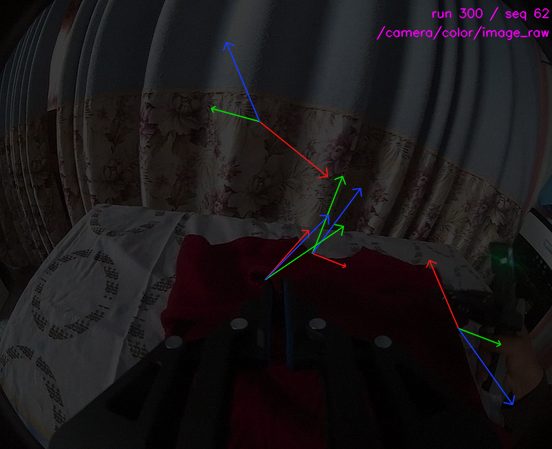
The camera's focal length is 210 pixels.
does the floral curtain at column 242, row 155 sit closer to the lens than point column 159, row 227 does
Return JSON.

{"estimate": false}

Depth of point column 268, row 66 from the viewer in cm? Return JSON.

{"estimate_cm": 36.5}

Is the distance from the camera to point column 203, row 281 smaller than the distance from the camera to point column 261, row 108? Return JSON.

{"estimate": true}

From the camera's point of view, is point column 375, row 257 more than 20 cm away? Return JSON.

{"estimate": true}

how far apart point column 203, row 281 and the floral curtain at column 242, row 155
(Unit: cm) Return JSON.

{"estimate_cm": 32.8}

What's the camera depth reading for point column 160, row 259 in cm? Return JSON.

{"estimate_cm": 27.9}

